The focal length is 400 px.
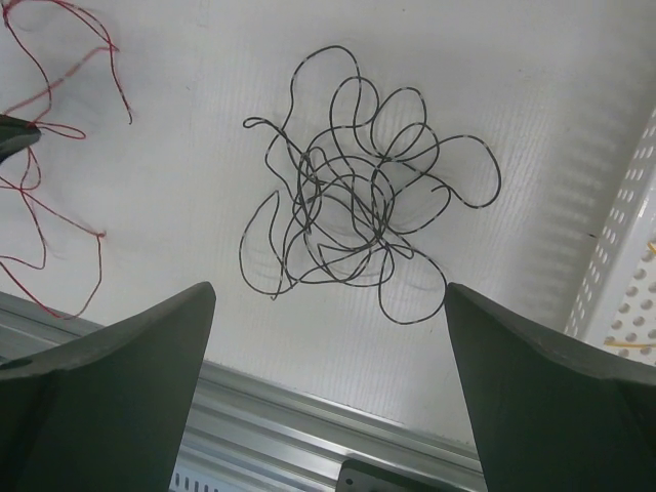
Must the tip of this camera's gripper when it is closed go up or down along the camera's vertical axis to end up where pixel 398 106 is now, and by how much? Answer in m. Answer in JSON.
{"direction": "up", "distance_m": 0.111}

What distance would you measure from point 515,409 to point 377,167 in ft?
0.63

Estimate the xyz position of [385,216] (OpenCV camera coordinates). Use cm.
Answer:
(4.0, -2.2, 27.8)

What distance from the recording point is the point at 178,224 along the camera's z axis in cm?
32.7

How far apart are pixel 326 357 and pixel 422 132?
0.19 m

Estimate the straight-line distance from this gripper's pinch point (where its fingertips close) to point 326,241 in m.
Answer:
0.15

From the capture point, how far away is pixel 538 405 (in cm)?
8.2

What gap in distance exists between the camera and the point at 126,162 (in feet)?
1.07

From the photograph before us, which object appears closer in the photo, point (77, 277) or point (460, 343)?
point (460, 343)

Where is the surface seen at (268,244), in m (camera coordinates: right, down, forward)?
(-0.047, -0.003, 0.310)

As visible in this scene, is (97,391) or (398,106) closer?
(97,391)

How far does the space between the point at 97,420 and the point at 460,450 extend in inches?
12.11

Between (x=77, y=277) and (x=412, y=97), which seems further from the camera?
(x=77, y=277)

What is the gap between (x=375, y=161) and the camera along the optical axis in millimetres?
272

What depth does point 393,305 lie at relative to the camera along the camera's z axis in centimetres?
29.6

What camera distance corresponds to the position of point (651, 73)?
222 mm

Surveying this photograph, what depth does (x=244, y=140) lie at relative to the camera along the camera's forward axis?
29.3 cm

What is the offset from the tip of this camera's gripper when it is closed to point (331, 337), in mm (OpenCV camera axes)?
(4, 54, 167)

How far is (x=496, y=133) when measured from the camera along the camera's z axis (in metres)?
0.25

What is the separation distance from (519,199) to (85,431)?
10.08 inches

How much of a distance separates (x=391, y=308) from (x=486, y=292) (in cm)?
6.8

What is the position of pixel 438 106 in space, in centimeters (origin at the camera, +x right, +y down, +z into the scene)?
(7.0, -9.1, 25.3)

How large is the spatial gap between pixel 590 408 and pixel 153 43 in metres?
0.34

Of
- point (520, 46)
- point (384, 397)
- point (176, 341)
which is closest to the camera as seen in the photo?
point (176, 341)

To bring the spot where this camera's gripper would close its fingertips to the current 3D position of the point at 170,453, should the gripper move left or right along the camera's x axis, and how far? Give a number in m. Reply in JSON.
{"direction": "left", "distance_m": 0.044}

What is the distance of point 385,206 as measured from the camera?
272 millimetres

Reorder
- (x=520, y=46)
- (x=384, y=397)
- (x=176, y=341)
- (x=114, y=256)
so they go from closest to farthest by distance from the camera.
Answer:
(x=176, y=341) < (x=520, y=46) < (x=384, y=397) < (x=114, y=256)
